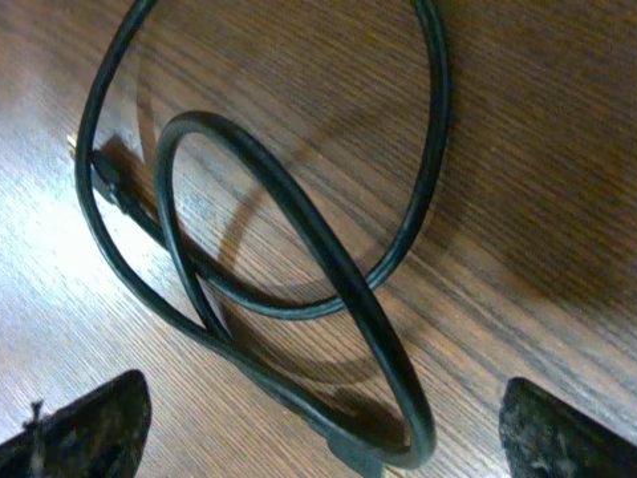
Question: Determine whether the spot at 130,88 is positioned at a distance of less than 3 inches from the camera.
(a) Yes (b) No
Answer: b

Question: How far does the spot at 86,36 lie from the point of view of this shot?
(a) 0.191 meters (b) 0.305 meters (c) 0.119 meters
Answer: a

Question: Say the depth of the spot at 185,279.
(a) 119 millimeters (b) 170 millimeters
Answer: b

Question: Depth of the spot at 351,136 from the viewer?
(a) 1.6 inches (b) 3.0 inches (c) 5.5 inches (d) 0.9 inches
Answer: c

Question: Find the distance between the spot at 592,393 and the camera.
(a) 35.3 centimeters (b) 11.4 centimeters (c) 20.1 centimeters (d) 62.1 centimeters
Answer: b

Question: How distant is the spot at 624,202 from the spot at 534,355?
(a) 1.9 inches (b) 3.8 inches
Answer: a

